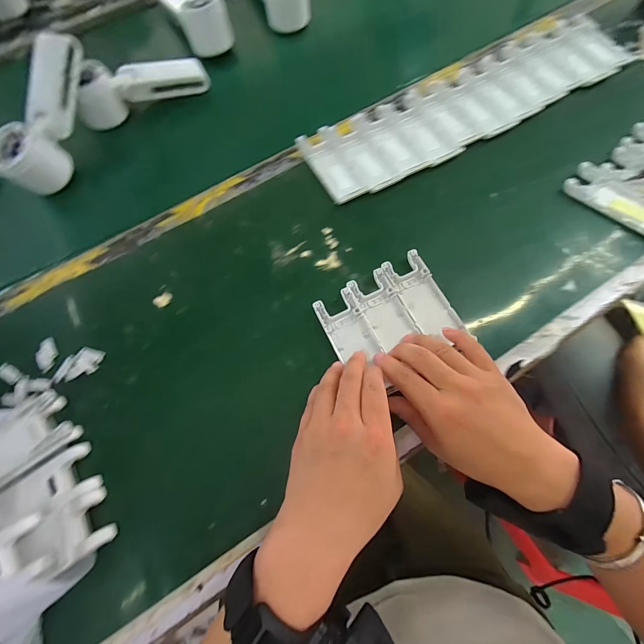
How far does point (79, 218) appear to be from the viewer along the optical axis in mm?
425

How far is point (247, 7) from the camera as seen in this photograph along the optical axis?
18.49 inches

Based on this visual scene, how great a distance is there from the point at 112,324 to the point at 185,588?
9.06 inches

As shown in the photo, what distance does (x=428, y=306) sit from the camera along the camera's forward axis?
314 millimetres

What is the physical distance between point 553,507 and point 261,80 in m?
0.650

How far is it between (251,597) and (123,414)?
0.584ft

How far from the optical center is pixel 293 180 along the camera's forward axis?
1.224 feet

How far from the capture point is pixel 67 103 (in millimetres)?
376

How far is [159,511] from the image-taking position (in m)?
0.254

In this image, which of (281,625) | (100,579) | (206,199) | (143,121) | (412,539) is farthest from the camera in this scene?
(143,121)

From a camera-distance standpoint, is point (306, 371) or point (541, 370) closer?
point (306, 371)

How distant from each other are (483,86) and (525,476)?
454 millimetres

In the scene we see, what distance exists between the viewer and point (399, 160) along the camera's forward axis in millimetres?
376

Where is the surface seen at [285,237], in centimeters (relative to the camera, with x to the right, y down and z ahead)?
(-3.9, -9.1, 35.0)

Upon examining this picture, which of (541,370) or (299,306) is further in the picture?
(541,370)

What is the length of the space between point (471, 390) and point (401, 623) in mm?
202

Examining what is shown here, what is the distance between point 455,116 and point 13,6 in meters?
0.664

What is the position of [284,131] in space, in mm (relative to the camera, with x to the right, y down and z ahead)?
(-67, -344, 591)

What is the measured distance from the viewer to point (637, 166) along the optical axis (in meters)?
0.354

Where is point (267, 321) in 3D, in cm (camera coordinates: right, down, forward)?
(-5.2, -0.1, 31.5)

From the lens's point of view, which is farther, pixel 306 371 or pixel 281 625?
pixel 306 371

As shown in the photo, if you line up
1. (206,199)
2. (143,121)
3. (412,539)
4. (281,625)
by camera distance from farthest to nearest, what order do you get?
(143,121), (206,199), (412,539), (281,625)

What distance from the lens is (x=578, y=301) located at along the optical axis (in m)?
0.312
